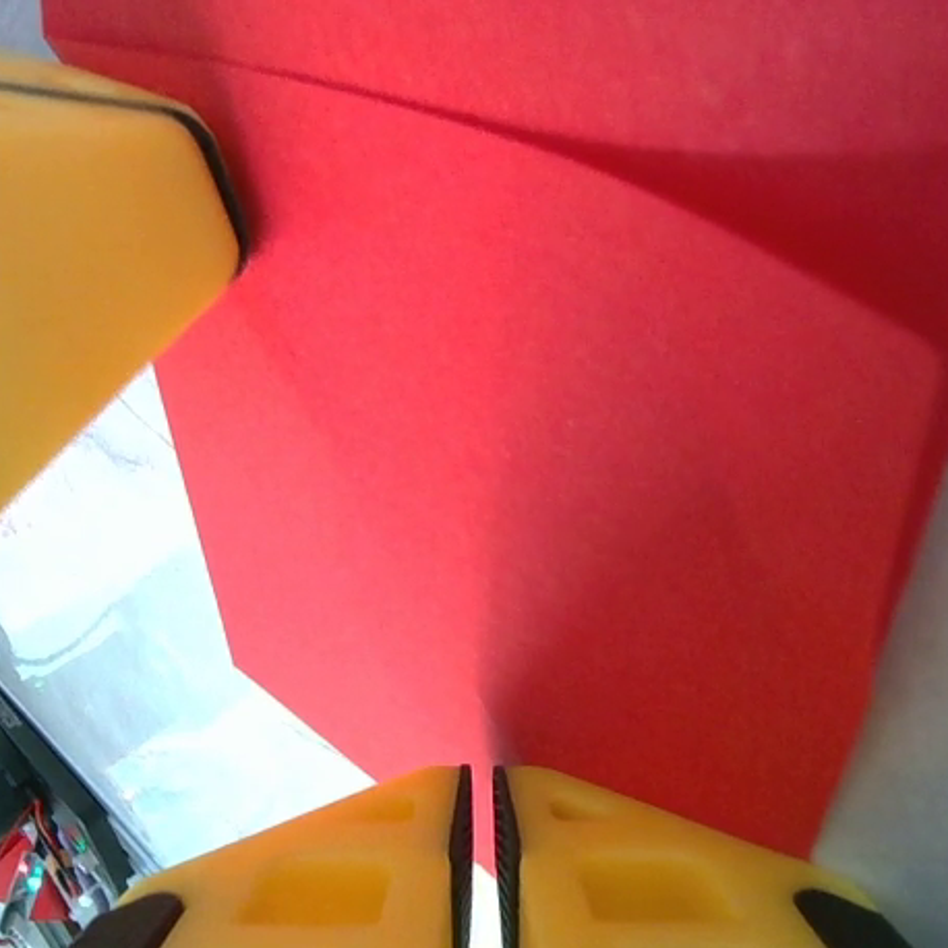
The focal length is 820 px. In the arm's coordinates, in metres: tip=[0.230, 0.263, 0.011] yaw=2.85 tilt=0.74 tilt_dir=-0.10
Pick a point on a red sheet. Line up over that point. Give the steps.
Red sheet: pixel (568, 404)
Where the gripper would land: (504, 788)
Offset right in the image ≈ 0.007 m
Offset up in the image ≈ 0.052 m
Image right, in the arm's axes = (cos(yaw), sin(yaw)) = (cos(2.85), sin(2.85)) = (-0.958, 0.287)
Image up, in the arm's axes = (-sin(yaw), cos(yaw)) = (-0.287, -0.958)
Move = offset right × image right + offset up × image up = 0.007 × (-0.958, 0.287) + 0.052 × (-0.287, -0.958) = (-0.022, -0.048) m
New position = tip + move = (0.230, 0.263) + (-0.022, -0.048) = (0.208, 0.215) m
Length of the move = √((-0.022)² + (-0.048)²) = 0.053 m
Lined up before moving (within 0.02 m)? 0.053 ≥ 0.02, so no
